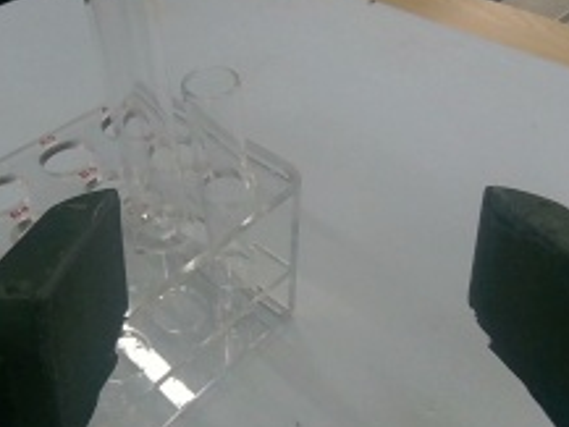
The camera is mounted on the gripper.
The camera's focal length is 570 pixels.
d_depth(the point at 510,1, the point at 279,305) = 177.4 cm
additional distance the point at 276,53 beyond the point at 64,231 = 28.2 cm
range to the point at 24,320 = 6.7 cm
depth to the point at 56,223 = 8.5 cm
